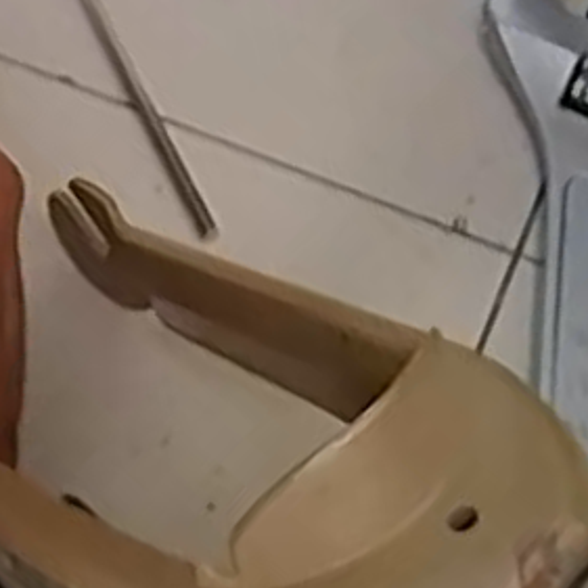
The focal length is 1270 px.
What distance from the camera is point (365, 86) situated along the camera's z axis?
46.2 cm

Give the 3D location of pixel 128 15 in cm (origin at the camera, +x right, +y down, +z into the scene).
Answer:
(-6.1, -10.3, 46.7)

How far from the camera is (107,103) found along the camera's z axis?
1.498ft

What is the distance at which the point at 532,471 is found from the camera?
24.8 centimetres

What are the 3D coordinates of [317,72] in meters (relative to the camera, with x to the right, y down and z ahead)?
(0.009, -0.082, 0.464)

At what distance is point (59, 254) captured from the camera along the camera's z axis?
1.423 feet

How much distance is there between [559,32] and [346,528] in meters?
0.263

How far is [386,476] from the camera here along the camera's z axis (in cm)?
24.9

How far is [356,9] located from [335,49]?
0.020 metres

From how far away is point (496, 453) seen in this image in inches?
9.89

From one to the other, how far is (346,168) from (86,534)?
0.204m

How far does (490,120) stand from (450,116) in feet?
0.048

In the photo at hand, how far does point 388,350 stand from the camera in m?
0.295

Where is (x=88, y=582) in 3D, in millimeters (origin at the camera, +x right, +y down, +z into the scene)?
(-43, 60, 273)

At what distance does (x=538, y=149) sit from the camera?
434 millimetres

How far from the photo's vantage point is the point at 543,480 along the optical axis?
0.246 metres

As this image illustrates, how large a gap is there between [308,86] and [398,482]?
0.240 metres
